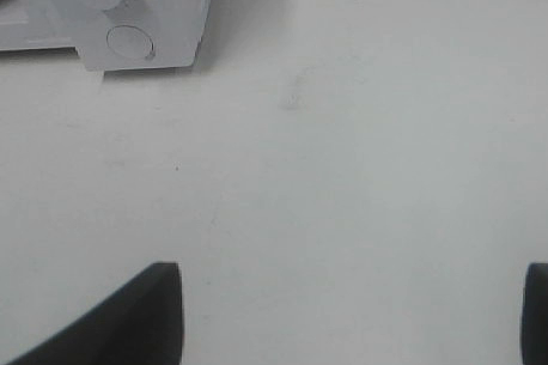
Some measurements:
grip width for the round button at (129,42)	1.4 in.
